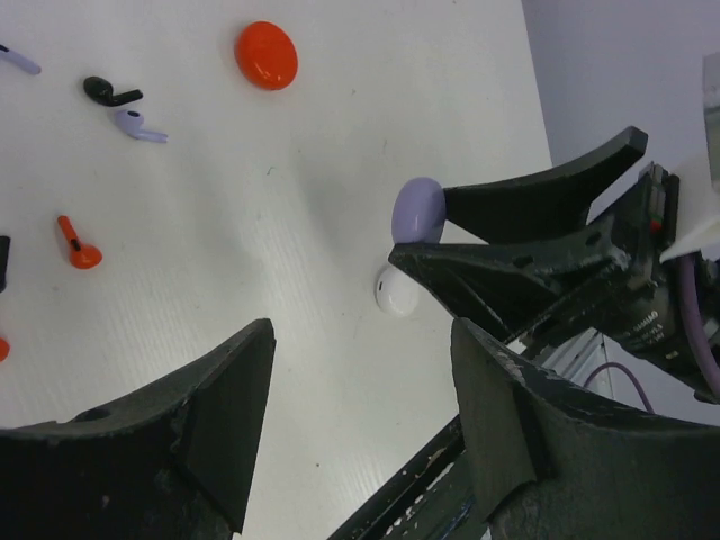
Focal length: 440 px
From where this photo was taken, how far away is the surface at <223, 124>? Around 32.0 centimetres
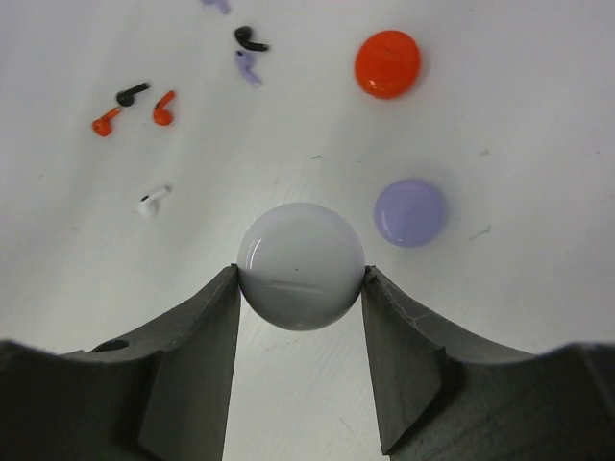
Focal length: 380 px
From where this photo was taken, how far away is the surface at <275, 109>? Around 31.1 centimetres
